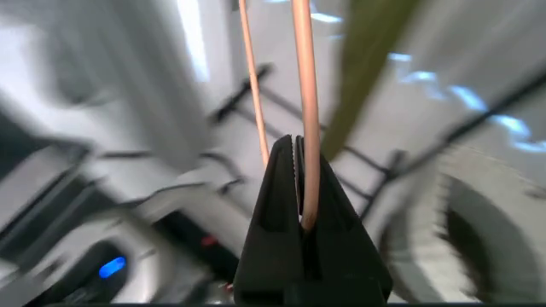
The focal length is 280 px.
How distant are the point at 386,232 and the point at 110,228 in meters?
0.888

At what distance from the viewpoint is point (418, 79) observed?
1.343 metres

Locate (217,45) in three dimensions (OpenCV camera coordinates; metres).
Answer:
(-0.261, -0.540, 1.374)

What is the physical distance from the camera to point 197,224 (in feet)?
2.622

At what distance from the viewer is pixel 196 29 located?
140.3cm

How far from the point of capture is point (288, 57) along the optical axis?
1372mm

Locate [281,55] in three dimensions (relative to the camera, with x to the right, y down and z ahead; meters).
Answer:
(0.054, -0.493, 1.377)

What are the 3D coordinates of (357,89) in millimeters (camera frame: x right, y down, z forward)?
(164, -122, 520)

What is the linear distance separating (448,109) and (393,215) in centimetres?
60.5

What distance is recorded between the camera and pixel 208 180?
44.00 inches

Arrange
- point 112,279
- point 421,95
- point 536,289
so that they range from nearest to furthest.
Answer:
point 112,279, point 536,289, point 421,95

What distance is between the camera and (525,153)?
4.039 feet

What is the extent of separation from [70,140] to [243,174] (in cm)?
71.4

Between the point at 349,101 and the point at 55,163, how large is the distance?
500 millimetres

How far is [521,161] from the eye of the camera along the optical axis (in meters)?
1.216

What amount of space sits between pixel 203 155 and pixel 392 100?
35.73 inches

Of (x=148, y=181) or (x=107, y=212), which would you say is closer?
(x=107, y=212)

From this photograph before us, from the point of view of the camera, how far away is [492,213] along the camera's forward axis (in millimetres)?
830

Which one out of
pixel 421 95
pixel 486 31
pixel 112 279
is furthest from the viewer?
pixel 421 95

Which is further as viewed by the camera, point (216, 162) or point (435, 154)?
point (216, 162)

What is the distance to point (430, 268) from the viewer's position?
69.1 cm

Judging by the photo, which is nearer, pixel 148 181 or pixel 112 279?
pixel 112 279

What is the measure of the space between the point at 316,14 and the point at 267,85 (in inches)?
20.28
